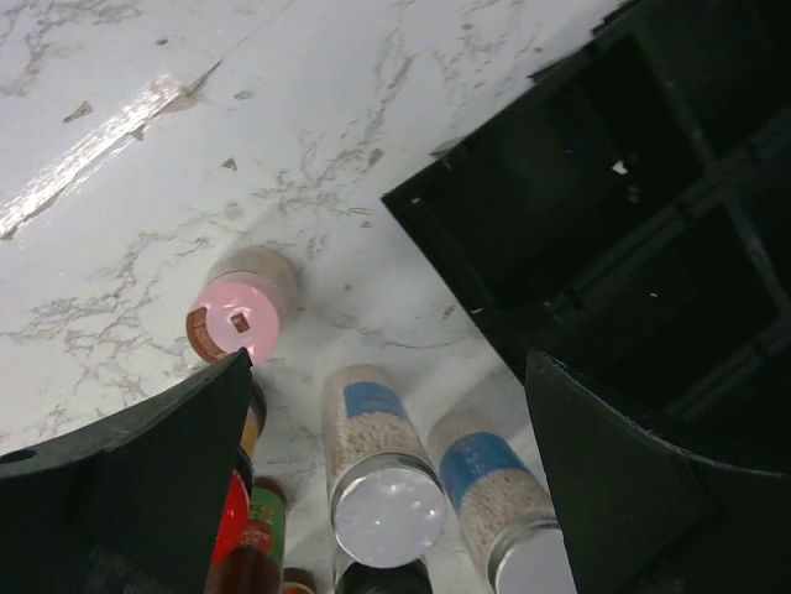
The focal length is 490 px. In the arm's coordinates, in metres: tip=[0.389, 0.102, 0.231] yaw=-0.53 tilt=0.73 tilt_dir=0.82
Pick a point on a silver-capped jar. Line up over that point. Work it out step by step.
Silver-capped jar: at (386, 495)
Where the gripper would land: (332, 281)
Offset right in the picture ≈ 0.012 m
Offset up in the picture ≈ -0.086 m
Picture right, in the arm's axes = (cos(yaw), sin(yaw)) = (cos(-0.53), sin(-0.53)) = (0.863, -0.506)
Picture up, in the arm's axes = (-sin(yaw), cos(yaw)) = (0.506, 0.863)
Move = offset right · picture right + offset up · picture up = 0.012 · (0.863, -0.506) + (-0.086) · (0.506, 0.863) = (-0.033, -0.080) m
Goal = tip + move = (0.389, 0.102) + (-0.033, -0.080) = (0.356, 0.022) m
Length of the move = √((-0.033)² + (-0.080)²) = 0.087 m
Lined up to begin with (within 0.02 m)? 0.087 ≥ 0.02, so no
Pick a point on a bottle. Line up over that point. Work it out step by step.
Bottle: at (253, 566)
Where the gripper would land: (332, 281)
Offset right in the picture ≈ -0.058 m
Offset up in the picture ≈ -0.159 m
Picture right, in the arm's axes = (cos(yaw), sin(yaw)) = (cos(-0.53), sin(-0.53)) = (0.863, -0.506)
Picture up, in the arm's axes = (-sin(yaw), cos(yaw)) = (0.506, 0.863)
Move = offset right · picture right + offset up · picture up = -0.058 · (0.863, -0.506) + (-0.159) · (0.506, 0.863) = (-0.131, -0.108) m
Goal = tip + move = (0.389, 0.102) + (-0.131, -0.108) = (0.258, -0.006) m
Length of the move = √((-0.131)² + (-0.108)²) = 0.170 m
Lined up to begin with (within 0.02 m)? 0.170 ≥ 0.02, so no
